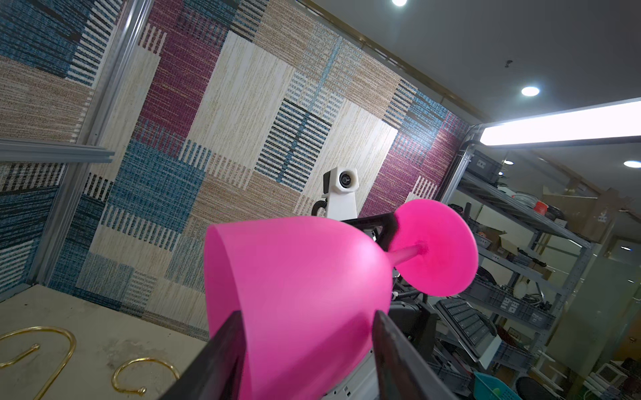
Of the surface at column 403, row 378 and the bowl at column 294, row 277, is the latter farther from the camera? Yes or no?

Yes.

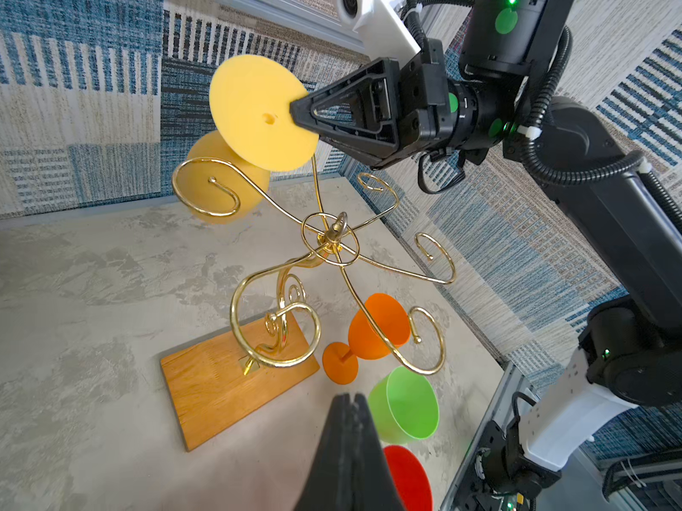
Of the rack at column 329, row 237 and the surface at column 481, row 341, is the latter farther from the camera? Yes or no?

Yes.

